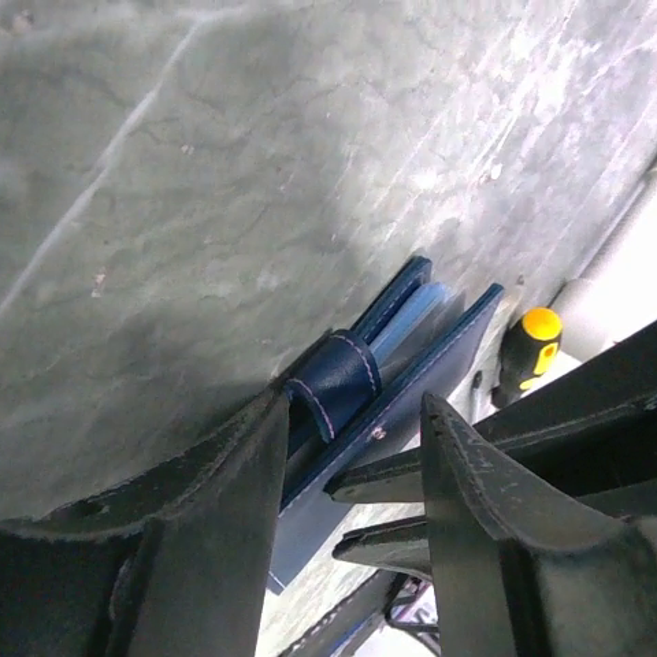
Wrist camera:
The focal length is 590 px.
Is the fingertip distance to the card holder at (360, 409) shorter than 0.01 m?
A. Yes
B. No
B. No
